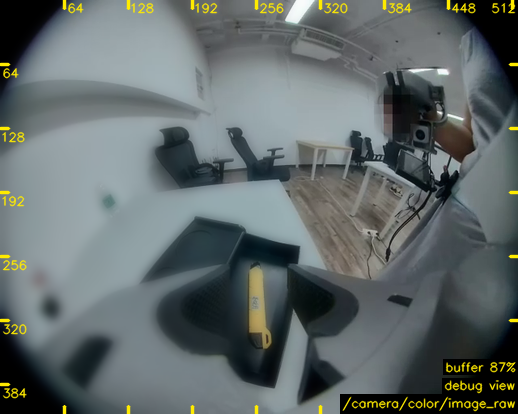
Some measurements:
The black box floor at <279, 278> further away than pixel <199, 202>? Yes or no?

No

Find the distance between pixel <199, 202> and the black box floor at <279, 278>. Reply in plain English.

Close to 46.8 centimeters.

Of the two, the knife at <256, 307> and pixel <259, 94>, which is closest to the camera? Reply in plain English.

The knife at <256, 307> is closer to the camera.

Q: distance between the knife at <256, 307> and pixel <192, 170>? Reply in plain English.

approx 135.8 centimeters

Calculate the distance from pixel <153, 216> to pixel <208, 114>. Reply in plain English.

Estimated: 275.6 centimeters.

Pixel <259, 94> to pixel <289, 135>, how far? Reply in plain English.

Roughly 121.4 centimeters in a straight line.

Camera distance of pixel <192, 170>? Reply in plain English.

I'd say 119.8 centimeters.

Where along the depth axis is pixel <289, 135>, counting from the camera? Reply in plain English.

Estimated at 280.9 centimeters.

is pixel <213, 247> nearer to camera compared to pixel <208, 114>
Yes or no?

Yes

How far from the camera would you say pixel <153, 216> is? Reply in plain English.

46.2 centimeters.

